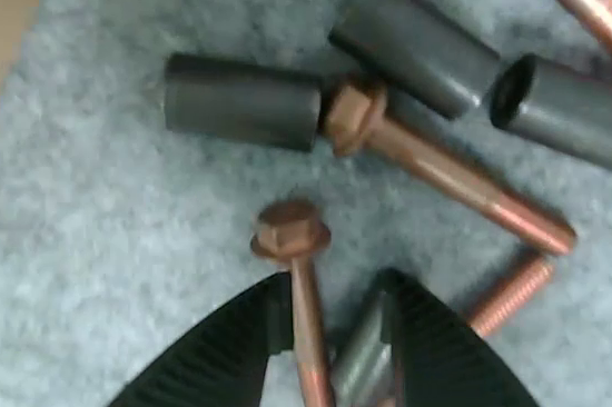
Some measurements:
Vertical direction in the photo, the dark sleeve @ (244, 103) to the grey sleeve @ (358, 364): down.
Which way the dark sleeve @ (244, 103) moves to reach the grey sleeve @ (358, 364), left or right in the image: right.
Along the image's vertical axis, the dark sleeve @ (244, 103) is displaced from the copper bolt in this direction: up.
